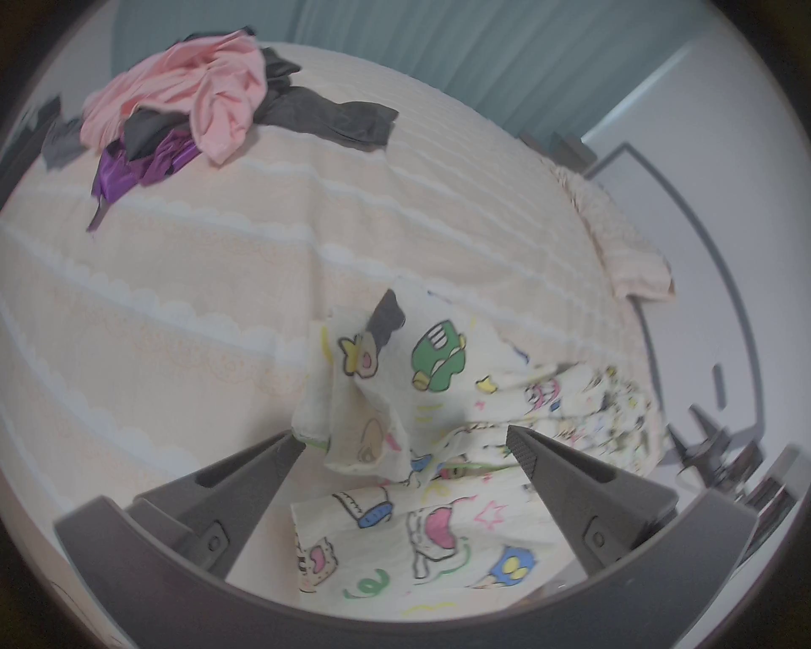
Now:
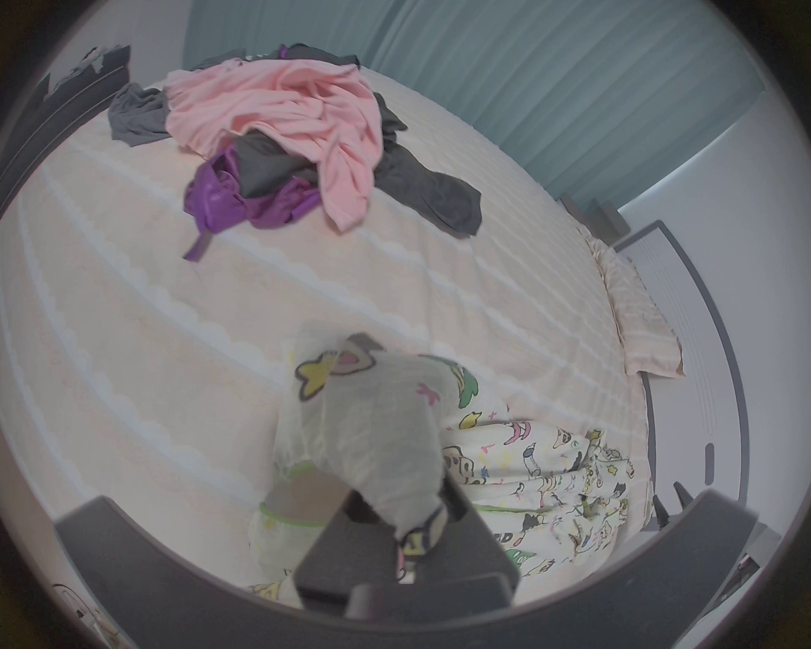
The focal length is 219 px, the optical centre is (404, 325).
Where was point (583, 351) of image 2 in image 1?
[556, 264]
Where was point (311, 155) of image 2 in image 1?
[184, 107]
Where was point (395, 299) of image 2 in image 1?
[272, 209]
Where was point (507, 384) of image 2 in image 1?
[443, 289]
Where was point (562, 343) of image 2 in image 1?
[524, 252]
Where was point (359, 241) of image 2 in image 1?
[239, 168]
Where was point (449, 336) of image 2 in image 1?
[344, 237]
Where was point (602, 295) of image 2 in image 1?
[574, 219]
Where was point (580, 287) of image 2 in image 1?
[544, 206]
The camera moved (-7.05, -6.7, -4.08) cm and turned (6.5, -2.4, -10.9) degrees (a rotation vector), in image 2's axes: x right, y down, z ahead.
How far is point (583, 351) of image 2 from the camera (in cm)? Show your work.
Match in image 1: (556, 264)
Lens distortion: too large to triangulate
Depth by eye ≈ 35.6 cm
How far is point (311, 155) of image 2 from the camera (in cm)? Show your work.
Match in image 1: (184, 107)
Lens distortion: too large to triangulate
Depth by eye ≈ 15.5 cm
